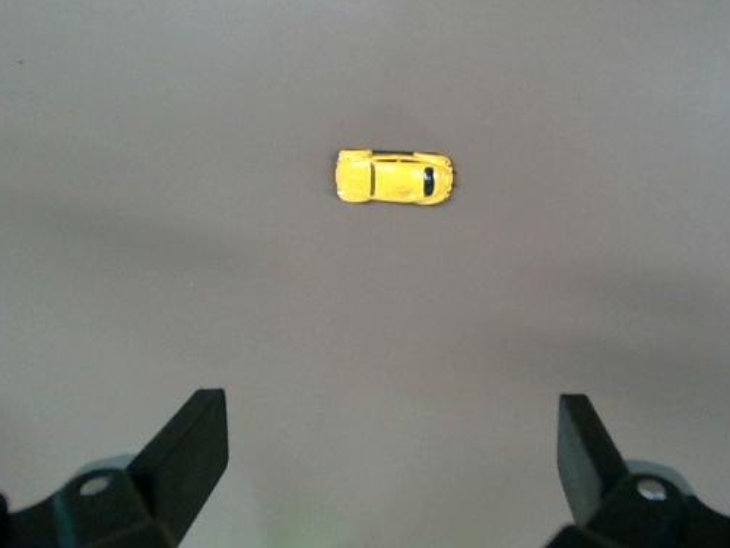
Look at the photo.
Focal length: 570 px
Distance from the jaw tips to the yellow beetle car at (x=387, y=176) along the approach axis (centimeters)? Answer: 33.4 centimeters
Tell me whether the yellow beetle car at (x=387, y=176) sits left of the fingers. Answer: yes
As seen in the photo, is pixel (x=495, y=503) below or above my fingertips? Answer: below
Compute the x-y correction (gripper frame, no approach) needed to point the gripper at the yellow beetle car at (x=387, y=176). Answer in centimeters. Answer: left 2.6 centimeters, then up 4.2 centimeters
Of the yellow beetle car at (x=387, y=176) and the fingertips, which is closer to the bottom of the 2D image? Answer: the fingertips
